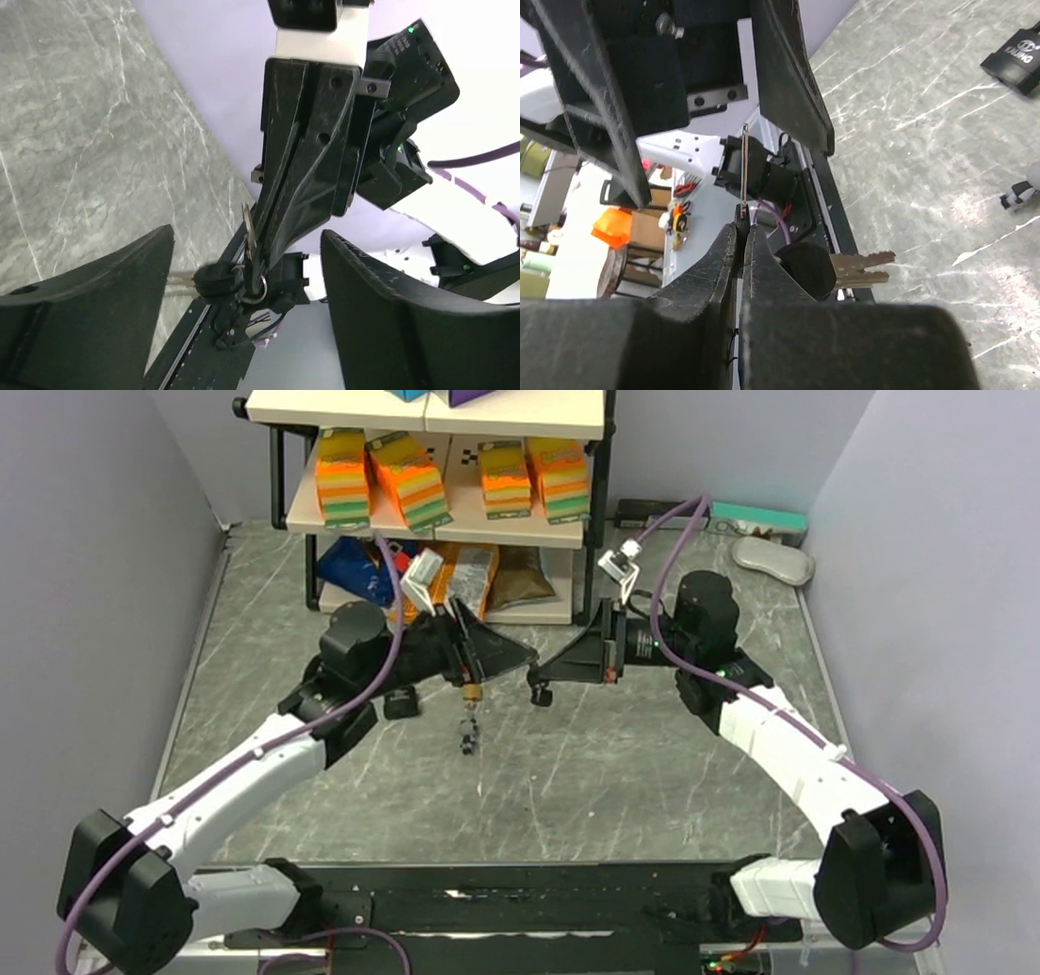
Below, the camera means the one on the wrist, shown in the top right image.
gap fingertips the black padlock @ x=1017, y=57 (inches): 14.1
